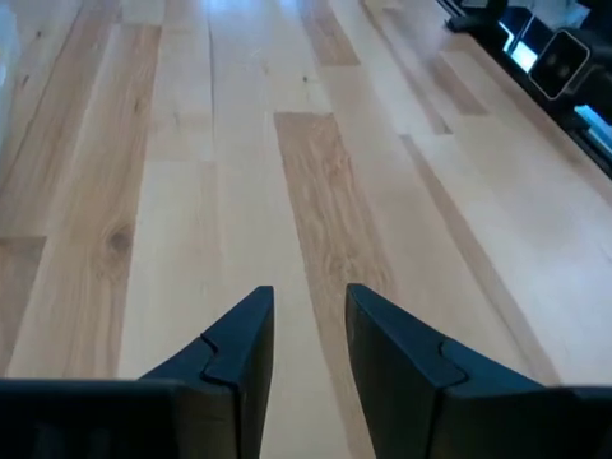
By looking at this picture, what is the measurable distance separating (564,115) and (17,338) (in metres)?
0.403

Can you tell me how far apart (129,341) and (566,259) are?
0.786 ft

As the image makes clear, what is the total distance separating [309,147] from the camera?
0.927 ft

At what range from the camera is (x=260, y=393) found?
7.9 cm

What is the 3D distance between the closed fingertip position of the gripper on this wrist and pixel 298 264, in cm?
10.5

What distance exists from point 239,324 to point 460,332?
154 mm

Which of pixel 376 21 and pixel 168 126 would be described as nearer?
pixel 168 126

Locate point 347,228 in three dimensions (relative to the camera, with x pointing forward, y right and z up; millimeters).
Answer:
(237, 23, 0)

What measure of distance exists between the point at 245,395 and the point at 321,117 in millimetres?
270

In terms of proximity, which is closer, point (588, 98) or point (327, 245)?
point (327, 245)

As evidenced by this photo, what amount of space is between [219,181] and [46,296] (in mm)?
112

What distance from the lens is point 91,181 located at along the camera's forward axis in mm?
231

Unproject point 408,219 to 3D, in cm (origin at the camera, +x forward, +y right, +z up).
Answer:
(24.9, 6.0, 0.6)

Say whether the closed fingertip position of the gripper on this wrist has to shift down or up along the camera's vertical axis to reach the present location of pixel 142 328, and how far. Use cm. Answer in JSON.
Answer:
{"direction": "down", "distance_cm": 2.4}

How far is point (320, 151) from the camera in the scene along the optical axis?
28.1 cm

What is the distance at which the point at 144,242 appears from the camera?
208 mm

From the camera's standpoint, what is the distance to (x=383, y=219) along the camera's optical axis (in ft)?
0.808

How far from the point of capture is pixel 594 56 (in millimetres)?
321

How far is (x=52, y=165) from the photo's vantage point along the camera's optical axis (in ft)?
0.771

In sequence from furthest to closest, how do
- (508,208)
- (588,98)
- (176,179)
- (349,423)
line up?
(588,98)
(508,208)
(176,179)
(349,423)

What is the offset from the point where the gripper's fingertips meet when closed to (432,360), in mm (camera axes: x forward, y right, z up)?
(-43, 18, -1)

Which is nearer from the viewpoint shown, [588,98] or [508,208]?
[508,208]

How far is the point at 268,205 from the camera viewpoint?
23.9 cm

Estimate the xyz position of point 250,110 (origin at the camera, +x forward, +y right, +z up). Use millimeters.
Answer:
(302, -41, 88)

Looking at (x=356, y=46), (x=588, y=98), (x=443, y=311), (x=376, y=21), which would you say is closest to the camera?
(x=443, y=311)

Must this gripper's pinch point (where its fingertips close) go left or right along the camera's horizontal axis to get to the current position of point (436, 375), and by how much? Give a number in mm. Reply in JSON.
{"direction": "right", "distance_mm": 18}

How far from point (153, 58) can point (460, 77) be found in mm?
270
